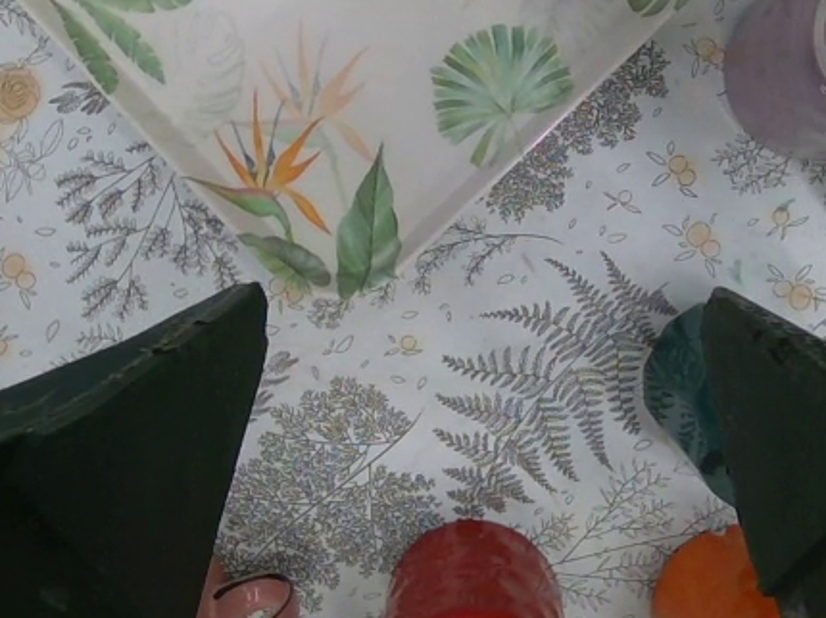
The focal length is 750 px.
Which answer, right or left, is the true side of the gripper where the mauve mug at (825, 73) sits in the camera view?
Right.

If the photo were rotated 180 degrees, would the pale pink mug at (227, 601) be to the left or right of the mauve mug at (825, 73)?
Right.

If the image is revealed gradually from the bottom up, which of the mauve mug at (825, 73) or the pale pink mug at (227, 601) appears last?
The mauve mug.

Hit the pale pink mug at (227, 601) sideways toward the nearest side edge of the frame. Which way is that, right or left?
Left.

